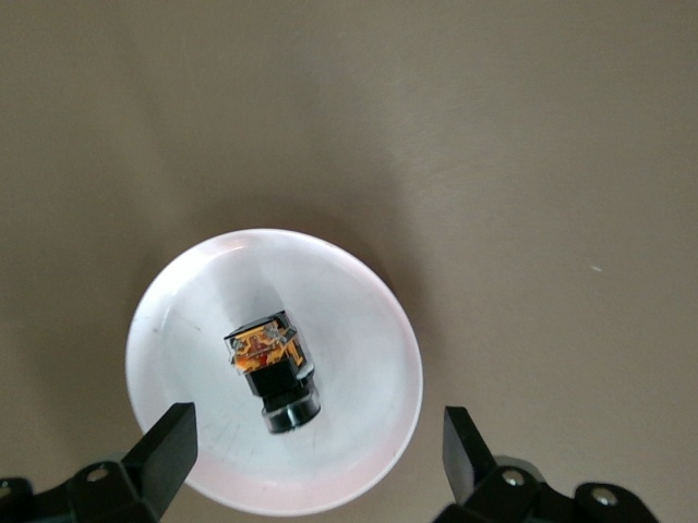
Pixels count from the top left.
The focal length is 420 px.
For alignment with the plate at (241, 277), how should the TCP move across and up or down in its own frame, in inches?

left by 2.2 inches and up by 1.6 inches

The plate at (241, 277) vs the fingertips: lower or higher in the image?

higher

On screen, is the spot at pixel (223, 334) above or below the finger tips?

above

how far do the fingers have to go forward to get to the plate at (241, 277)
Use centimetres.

about 10.1 centimetres

